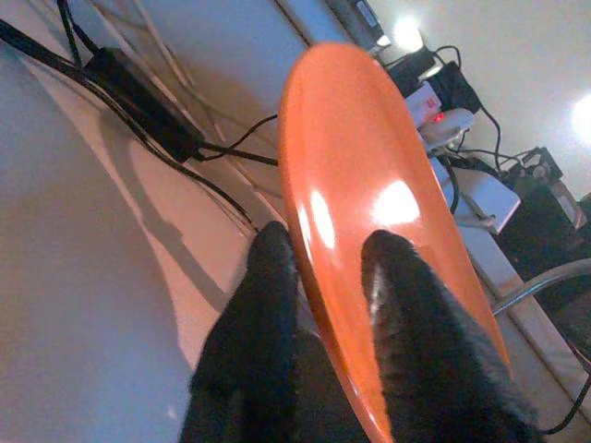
Please compare pixel column 363, row 28 and pixel column 383, row 154 and say which is nearer to the camera.
=> Pixel column 383, row 154.
0.8 meters: is pixel column 117, row 113 farther than that from the camera? True or false?
=> False.
I need the actual distance from pixel column 162, row 229 to pixel column 383, row 154, not the on-screen one. Give it in m.
=> 0.163 meters.
how much behind pixel column 283, row 358 is pixel column 162, row 229
Give it in m.
=> 0.210 meters.
Hey, which is nearer the camera, pixel column 428, row 55 or pixel column 482, row 313?
=> Pixel column 482, row 313.
I need the actual distance from pixel column 283, row 358 to pixel column 428, row 55, not the on-screen one. Give it in m.
=> 0.510 meters.
